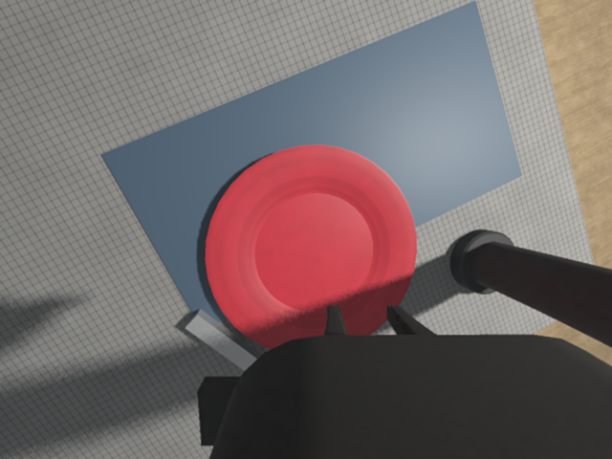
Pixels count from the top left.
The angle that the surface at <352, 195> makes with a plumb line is 73 deg.
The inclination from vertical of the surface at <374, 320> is 82 deg.
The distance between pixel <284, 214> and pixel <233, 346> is 174mm.
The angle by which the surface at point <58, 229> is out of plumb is 90 deg.
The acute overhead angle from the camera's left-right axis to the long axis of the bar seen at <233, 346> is 43 deg.
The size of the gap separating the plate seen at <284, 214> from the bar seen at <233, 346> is 13mm.
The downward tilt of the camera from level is 77 deg.
